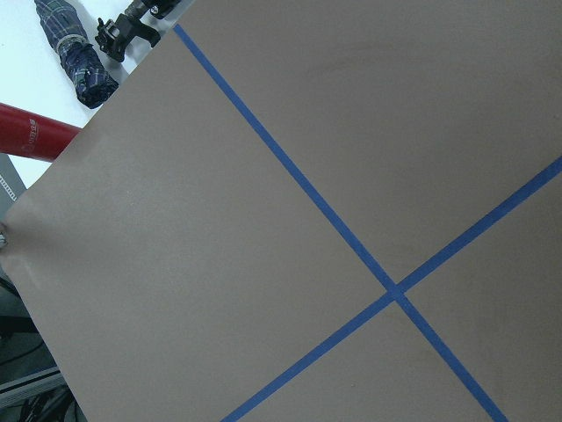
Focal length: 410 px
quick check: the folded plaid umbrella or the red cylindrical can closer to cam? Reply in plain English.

The red cylindrical can.

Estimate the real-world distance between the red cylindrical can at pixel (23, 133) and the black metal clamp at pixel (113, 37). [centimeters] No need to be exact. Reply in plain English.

It's about 19 cm.

